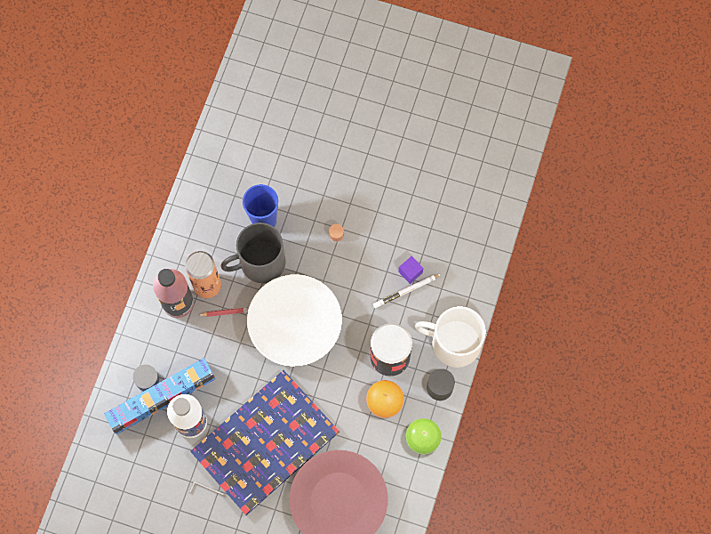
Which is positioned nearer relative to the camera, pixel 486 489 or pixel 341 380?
pixel 341 380

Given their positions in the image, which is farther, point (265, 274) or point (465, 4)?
point (465, 4)

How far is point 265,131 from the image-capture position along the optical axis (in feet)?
8.775

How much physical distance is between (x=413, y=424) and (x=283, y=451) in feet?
0.796

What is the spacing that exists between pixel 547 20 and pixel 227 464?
5.044 ft

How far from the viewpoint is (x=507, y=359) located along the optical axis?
3159 millimetres

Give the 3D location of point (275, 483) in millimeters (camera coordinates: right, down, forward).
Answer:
(-145, 390, 2456)

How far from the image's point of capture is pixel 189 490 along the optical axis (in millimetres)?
2462

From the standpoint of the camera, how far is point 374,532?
7.945 feet

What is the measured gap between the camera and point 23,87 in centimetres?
336.5

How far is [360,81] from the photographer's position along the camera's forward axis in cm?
270.6

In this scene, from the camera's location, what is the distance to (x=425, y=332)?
252.3cm

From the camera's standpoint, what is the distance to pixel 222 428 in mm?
2486

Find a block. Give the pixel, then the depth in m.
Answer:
(411, 270), 2.555 m

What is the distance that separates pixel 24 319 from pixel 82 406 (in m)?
0.254

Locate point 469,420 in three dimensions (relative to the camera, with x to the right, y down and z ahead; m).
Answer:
(0.261, 0.350, 3.116)

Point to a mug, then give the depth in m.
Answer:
[456,335], 2.547 m

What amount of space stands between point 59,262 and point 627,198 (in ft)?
4.476

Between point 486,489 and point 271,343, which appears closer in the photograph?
point 271,343
